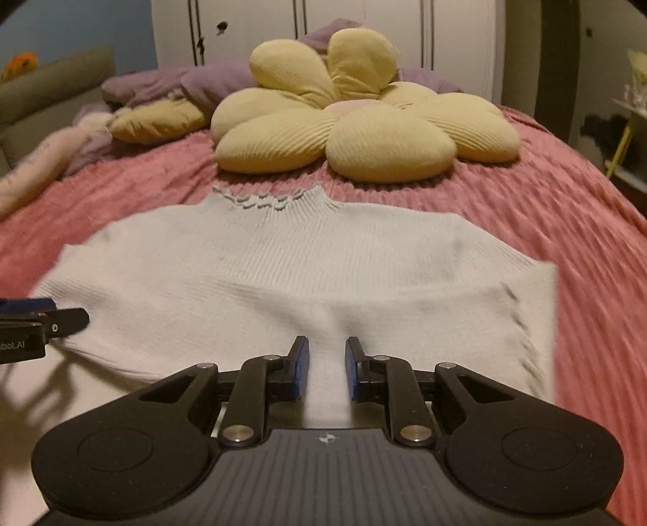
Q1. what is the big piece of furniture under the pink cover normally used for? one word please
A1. sleeping

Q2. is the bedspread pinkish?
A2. yes, it's pink

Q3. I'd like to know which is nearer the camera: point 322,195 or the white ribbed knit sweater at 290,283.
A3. The white ribbed knit sweater at 290,283

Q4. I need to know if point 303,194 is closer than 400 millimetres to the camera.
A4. Yes

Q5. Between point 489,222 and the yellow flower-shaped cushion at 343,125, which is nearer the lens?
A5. Point 489,222

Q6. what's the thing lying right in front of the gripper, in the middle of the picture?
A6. it's a white ribbed knit sweater.

